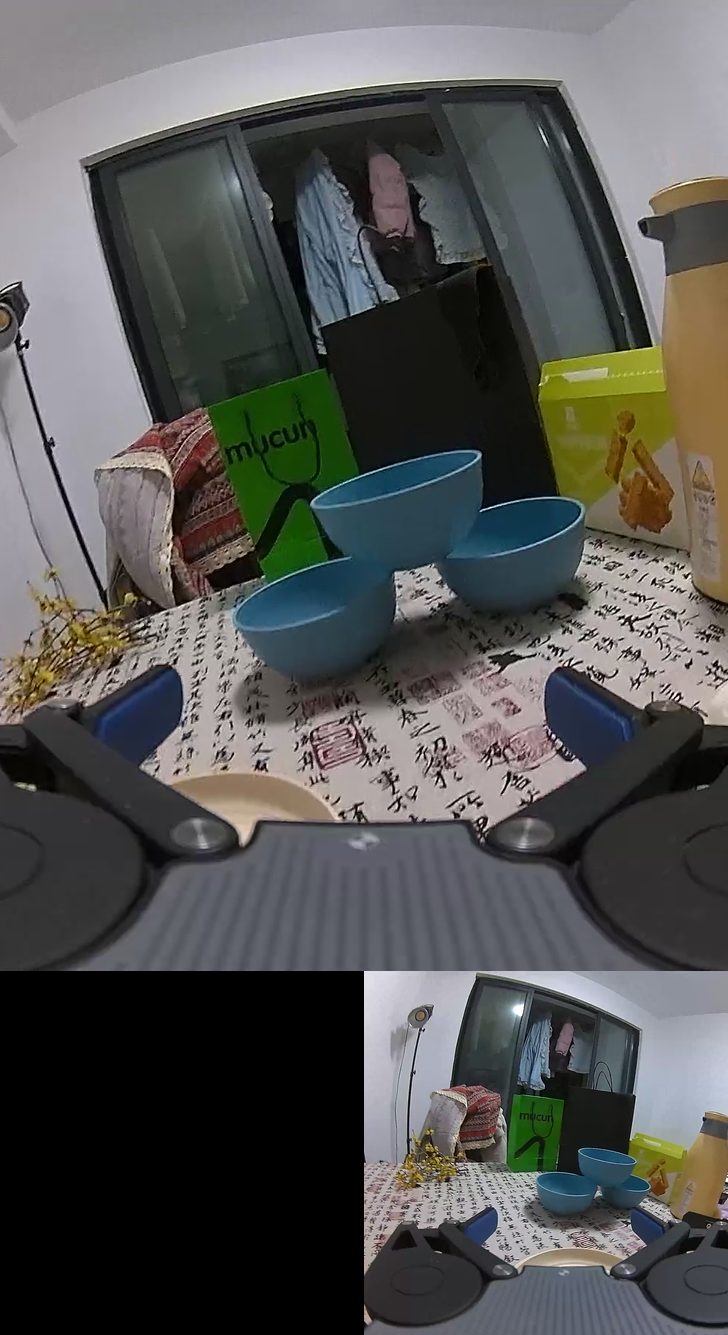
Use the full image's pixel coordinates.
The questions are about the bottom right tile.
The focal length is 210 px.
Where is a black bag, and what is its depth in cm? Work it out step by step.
Location: (596, 1130)
Endpoints: (561, 1128), (629, 1137)
Size in pixels = √((629 - 561)² + (1137 - 1128)²) = 69 px
Real size ≈ 26.0 cm
Distance = focal length · real size / size in pixels = 210 · 26.0 / 69 = 79.1 cm
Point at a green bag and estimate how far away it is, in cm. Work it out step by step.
Location: (535, 1133)
Endpoints: (530, 1171), (538, 1096)
Size in pixels = √((538 - 530)² + (1171 - 1096)²) = 75 px
Real size ≈ 27.3 cm
Distance = focal length · real size / size in pixels = 210 · 27.3 / 75 = 76.4 cm
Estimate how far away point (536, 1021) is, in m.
2.523
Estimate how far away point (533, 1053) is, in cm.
262.8
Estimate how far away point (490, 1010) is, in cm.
173.4
